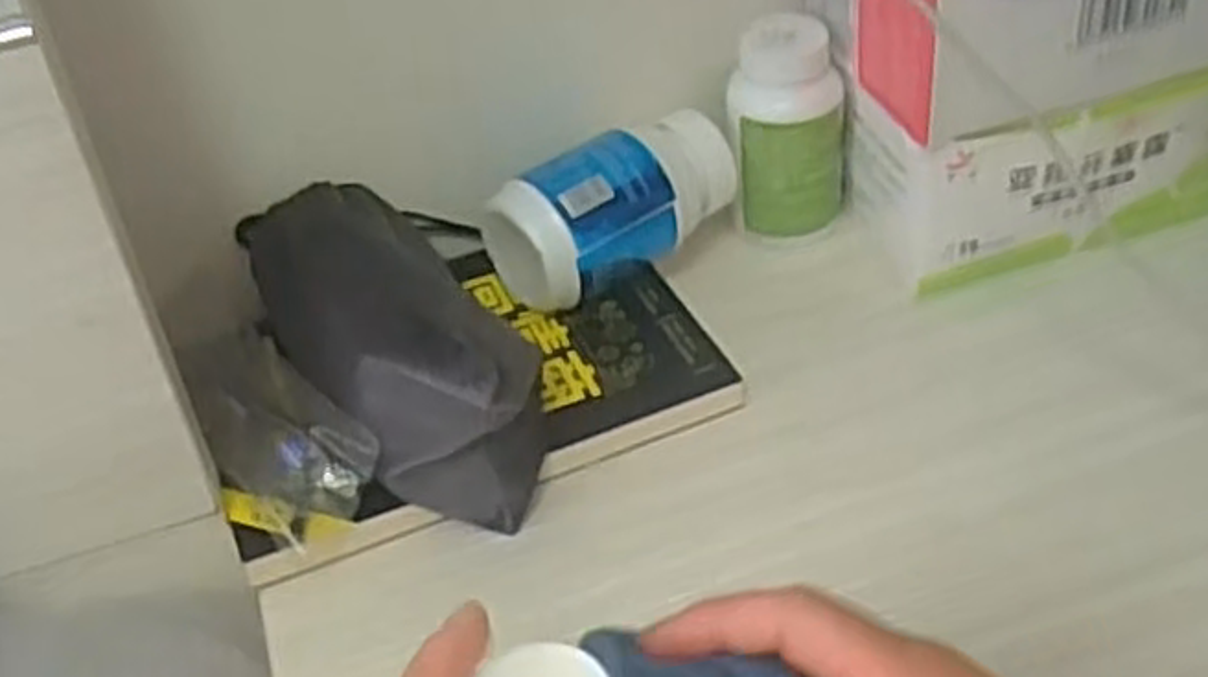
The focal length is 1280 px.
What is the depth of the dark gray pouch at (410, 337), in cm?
52.2
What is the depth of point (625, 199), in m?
0.533
